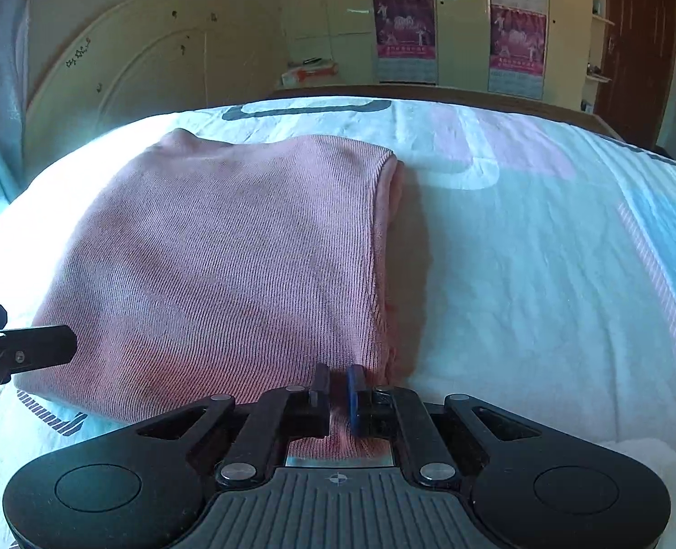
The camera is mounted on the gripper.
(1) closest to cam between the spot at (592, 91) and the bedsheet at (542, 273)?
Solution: bedsheet at (542, 273)
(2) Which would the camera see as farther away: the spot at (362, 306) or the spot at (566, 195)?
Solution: spot at (566, 195)
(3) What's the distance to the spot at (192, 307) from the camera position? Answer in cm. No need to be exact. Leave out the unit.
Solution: 17
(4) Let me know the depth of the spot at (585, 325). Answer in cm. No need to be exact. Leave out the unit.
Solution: 16
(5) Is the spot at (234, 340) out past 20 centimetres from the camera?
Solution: nope
